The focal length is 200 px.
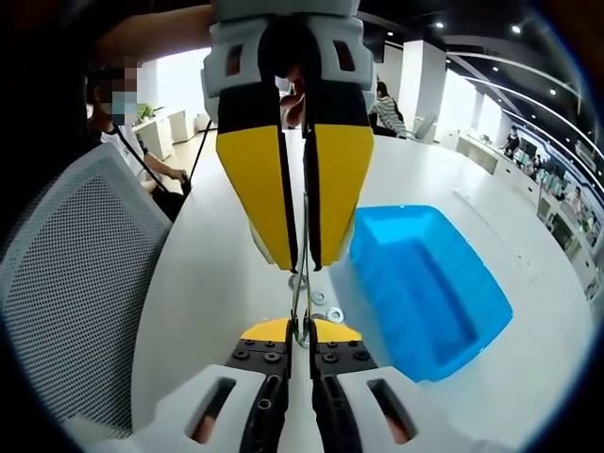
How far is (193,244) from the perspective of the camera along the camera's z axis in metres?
0.213

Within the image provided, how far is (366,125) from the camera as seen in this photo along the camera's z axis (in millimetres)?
58

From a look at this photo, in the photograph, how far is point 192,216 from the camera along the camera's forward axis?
0.253 m

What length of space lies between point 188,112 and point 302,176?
13.335 feet

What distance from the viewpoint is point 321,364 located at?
0.213 feet

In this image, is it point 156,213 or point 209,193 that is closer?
point 156,213

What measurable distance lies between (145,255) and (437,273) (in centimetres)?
35.3

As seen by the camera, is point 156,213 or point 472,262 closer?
point 472,262

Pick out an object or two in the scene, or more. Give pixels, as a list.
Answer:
- tweezers [300,294]

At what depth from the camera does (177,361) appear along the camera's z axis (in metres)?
0.111

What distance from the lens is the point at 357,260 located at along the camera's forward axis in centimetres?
19.2

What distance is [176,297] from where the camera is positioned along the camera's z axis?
158 millimetres

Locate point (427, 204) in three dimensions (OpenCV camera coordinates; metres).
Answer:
(0.229, -0.049, 0.314)

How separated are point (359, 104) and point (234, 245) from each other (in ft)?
0.642

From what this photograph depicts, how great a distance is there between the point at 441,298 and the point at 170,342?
26.4 centimetres

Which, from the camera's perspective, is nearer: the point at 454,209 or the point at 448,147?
the point at 454,209

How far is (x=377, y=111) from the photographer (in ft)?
6.130

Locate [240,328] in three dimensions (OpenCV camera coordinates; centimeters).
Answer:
(-5.2, 8.1, 14.4)
